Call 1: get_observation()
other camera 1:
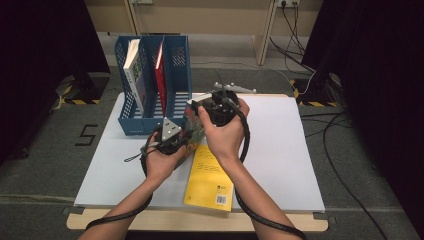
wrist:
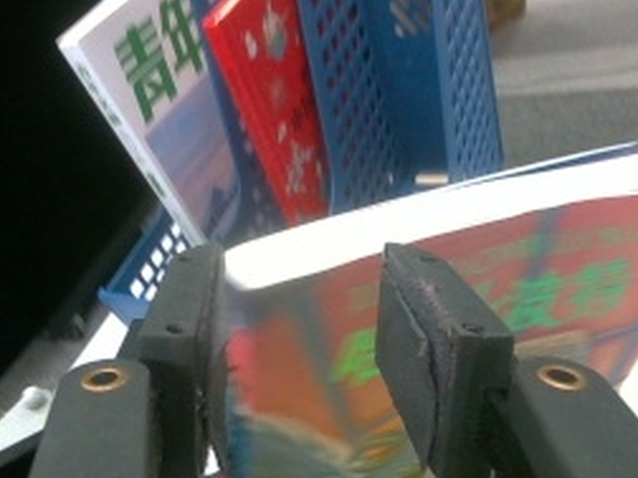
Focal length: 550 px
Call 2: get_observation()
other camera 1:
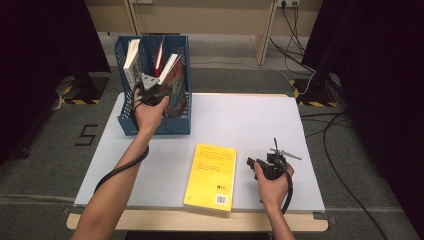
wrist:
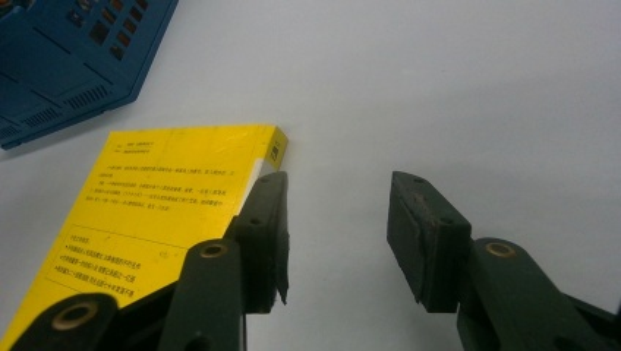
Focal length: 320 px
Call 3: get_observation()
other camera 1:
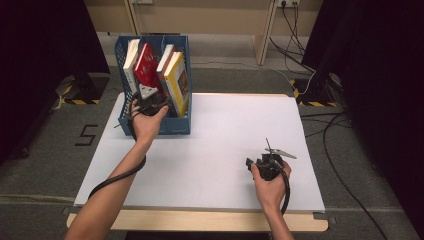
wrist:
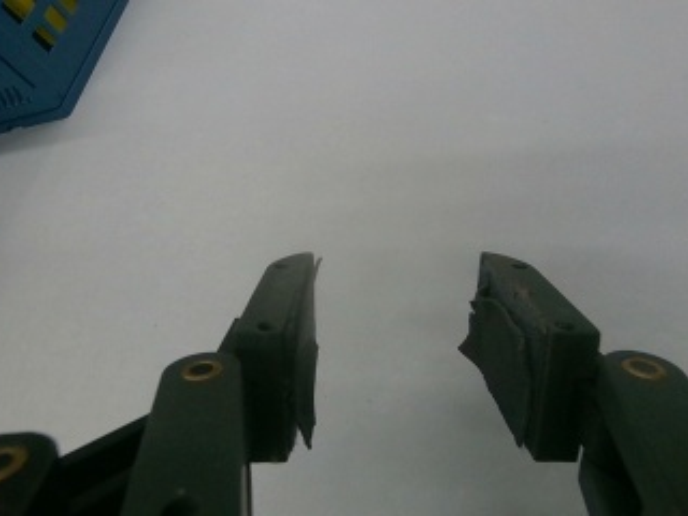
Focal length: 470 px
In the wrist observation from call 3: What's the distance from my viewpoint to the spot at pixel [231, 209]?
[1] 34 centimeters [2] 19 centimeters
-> 2
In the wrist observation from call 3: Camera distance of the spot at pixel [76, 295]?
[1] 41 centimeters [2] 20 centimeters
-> 2
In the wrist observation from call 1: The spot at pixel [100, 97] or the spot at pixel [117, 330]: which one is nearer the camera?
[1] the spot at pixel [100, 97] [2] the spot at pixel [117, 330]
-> 1
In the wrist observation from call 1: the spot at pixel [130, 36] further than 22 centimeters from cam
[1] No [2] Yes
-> 2
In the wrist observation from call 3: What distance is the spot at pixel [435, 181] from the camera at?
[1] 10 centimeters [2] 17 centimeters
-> 2
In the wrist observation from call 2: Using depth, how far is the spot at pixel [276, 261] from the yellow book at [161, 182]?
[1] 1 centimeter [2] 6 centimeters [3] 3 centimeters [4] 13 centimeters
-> 4
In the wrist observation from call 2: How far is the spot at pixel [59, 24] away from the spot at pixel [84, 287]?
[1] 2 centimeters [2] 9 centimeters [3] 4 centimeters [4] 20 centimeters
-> 4
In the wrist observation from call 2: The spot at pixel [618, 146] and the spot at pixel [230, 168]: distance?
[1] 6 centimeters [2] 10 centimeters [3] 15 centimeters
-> 3
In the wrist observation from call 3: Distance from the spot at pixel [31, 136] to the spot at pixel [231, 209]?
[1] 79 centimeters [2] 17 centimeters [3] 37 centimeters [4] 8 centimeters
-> 2
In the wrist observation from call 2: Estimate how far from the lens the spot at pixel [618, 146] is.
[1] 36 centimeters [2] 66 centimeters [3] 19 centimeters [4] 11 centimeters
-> 4
